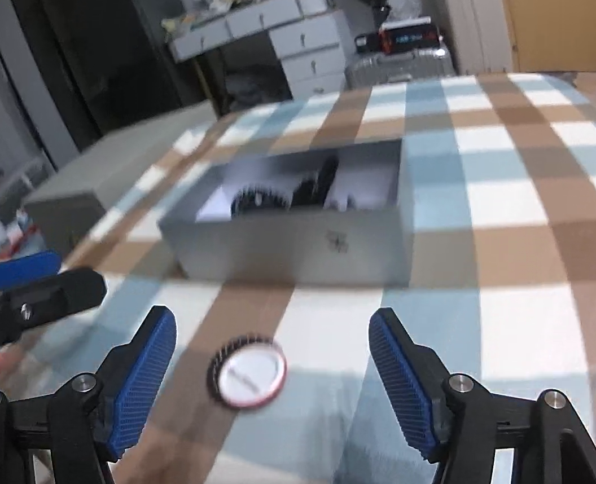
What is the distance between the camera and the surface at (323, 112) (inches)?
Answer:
About 21.9 inches.
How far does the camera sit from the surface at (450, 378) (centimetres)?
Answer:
About 7.9 centimetres.
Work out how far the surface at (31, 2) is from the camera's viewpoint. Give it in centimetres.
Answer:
About 160.0 centimetres.
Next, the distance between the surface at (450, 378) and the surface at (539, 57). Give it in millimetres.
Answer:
About 2341 millimetres.
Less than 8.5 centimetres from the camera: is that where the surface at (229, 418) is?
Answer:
No.
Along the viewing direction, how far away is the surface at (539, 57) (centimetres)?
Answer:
About 152.3 centimetres.
